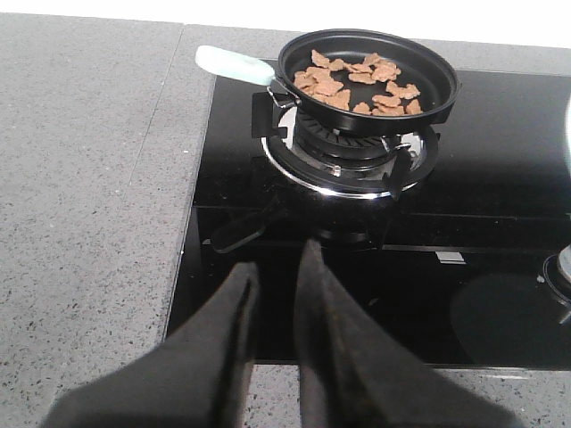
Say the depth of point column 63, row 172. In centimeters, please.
~40.4 cm.
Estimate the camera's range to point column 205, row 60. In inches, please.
~12.9 in.
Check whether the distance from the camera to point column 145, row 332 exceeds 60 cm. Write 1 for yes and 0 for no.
0
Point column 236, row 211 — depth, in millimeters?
~379 mm.
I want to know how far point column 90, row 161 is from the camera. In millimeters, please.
~418 mm.
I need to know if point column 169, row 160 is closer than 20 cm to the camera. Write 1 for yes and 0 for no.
0
